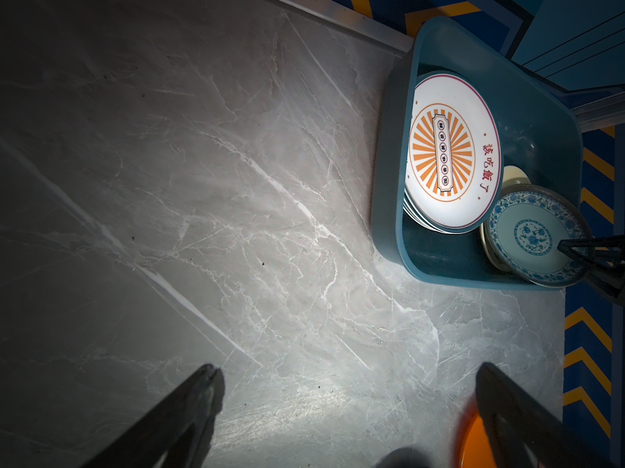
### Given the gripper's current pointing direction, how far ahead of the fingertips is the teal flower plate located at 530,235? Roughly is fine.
Roughly 28 cm

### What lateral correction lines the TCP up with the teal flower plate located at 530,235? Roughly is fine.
Right by 28 cm

